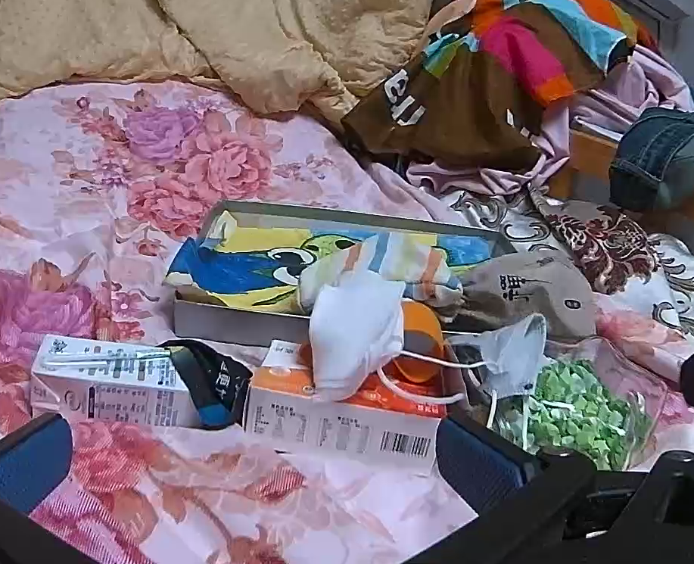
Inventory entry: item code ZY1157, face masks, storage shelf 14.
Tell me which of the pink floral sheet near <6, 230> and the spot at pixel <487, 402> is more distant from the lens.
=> The pink floral sheet near <6, 230> is further.
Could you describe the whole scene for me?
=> A bed with a floral sheet is cluttered with small boxes, white face masks, socks or similar folded fabric items, and a clear bag of green pieces. A shallow open box holds a brightly painted picture and some cloth, while a yellowish bedcover and a brown, multicoloured fabric lie bunched up behind. The dark jaws of a gripper show at the bottom corners.
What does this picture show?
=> It shows assorted household items, including boxes, masks and cloth, spread out on a flowered bed in front of a gripper.
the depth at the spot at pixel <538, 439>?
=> Maybe 34.0 cm.
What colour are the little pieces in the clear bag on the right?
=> Green
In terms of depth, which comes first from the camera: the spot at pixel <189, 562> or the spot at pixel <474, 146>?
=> The spot at pixel <189, 562> is the nearer one.
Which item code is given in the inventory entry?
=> The item code is ZY1157.
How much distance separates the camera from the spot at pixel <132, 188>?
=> 69.7 cm, roughly.
